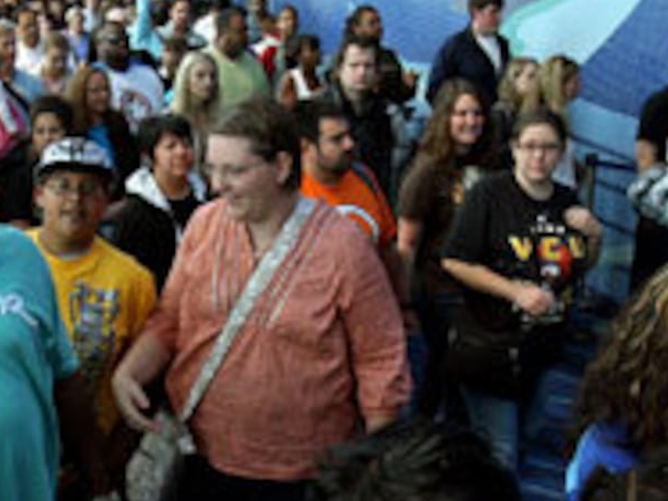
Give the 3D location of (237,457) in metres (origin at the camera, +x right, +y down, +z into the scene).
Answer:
(-0.27, 0.57, 2.88)

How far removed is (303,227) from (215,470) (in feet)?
2.43

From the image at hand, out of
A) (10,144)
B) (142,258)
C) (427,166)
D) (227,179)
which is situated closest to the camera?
(227,179)

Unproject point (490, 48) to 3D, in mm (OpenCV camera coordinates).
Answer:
(1116, -1435, 7825)

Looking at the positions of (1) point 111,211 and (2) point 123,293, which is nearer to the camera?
(2) point 123,293

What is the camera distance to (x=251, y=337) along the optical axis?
2799mm

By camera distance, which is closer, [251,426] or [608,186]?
[251,426]

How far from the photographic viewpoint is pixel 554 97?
702 cm

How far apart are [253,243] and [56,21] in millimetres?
11052

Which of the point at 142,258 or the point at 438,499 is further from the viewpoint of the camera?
the point at 142,258

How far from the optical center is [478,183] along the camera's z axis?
385cm

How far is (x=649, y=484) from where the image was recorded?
1.74 meters

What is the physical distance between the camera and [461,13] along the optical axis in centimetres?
1108

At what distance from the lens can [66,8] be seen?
15.5m

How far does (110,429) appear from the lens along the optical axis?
325 centimetres

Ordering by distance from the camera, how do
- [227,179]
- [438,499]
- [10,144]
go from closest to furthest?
1. [438,499]
2. [227,179]
3. [10,144]

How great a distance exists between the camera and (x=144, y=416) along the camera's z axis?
2872mm

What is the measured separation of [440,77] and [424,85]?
13.2 ft

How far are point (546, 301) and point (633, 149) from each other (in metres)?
5.91

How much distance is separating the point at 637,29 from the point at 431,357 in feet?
16.4

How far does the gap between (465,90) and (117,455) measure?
2.34m

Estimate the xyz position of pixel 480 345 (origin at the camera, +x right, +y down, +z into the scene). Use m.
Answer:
(0.51, 0.34, 3.72)

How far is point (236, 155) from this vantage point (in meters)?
2.76
